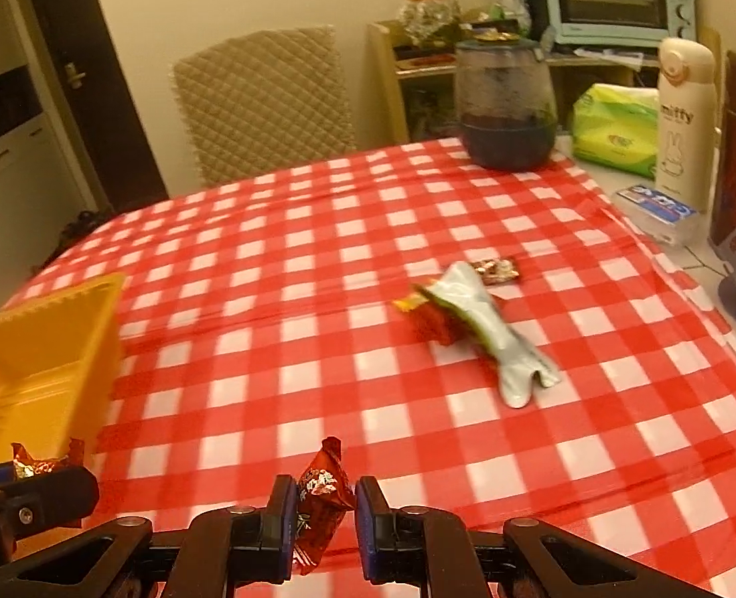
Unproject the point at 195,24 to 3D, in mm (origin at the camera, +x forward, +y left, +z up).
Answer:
(1264, 481, 834)

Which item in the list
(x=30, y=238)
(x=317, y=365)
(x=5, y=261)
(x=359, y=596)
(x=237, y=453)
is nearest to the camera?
(x=359, y=596)

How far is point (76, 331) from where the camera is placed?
0.41 meters

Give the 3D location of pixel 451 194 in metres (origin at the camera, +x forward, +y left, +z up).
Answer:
(0.565, -0.097, 0.121)

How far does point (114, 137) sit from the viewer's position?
2946 mm

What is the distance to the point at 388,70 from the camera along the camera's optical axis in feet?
3.52

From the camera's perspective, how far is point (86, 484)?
14.6 cm

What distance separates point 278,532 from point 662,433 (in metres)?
0.27

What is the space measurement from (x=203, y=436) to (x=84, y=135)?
11.081 feet

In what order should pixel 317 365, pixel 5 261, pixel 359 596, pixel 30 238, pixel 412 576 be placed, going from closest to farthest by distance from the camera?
pixel 412 576 → pixel 359 596 → pixel 317 365 → pixel 5 261 → pixel 30 238

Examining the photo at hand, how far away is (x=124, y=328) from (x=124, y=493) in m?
0.21

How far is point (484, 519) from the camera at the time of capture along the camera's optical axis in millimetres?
240

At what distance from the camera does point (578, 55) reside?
1.06m

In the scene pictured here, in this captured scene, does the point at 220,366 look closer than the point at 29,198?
Yes

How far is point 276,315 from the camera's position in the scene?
42.1 cm

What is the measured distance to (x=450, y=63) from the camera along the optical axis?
1061 millimetres

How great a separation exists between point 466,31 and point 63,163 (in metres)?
2.79

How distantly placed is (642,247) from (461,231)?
0.18 m

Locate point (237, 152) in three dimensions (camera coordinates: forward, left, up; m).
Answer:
(1.258, 0.336, 0.396)

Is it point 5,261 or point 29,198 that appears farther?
point 29,198

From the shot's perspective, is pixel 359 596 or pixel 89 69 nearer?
pixel 359 596

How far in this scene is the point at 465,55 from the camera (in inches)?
21.83

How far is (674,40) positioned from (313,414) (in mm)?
500
